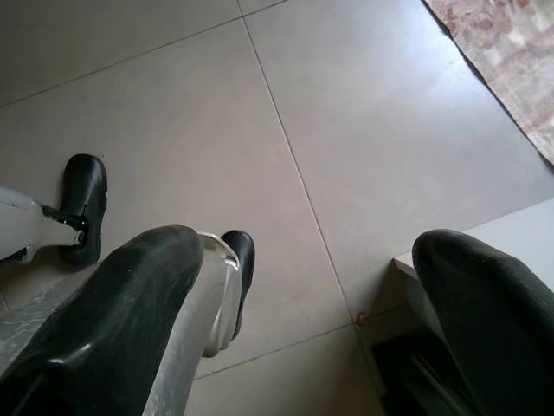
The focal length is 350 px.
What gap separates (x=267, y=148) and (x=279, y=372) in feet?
1.334

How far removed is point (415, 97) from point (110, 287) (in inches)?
26.12

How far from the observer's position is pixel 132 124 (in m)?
0.627

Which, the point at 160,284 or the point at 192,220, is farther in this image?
the point at 192,220

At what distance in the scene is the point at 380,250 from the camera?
63.4 cm

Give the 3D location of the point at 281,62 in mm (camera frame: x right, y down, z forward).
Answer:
(8, -254, 626)

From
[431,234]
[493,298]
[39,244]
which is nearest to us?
[493,298]

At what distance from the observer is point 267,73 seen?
0.626 metres

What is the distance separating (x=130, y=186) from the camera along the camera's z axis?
630mm

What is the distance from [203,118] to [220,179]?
11.4cm

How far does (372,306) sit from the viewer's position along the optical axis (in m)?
0.638

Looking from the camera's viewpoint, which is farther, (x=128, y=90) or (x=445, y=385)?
(x=128, y=90)

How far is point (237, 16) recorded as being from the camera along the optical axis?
62.5 cm

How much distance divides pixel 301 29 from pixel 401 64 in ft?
0.620

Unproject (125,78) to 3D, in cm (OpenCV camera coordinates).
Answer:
(-27.2, -22.7, 62.6)

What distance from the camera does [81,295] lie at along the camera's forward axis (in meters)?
0.062

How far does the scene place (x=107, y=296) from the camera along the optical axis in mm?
61

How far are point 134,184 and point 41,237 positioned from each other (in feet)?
0.629

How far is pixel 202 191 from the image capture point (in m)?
0.629

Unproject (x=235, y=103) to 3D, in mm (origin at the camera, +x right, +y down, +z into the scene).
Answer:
(-74, -181, 627)

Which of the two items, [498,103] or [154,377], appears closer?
[154,377]

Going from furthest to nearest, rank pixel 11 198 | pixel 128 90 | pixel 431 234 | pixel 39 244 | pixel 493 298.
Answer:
pixel 128 90
pixel 39 244
pixel 11 198
pixel 431 234
pixel 493 298

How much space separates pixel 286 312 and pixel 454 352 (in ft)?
1.884
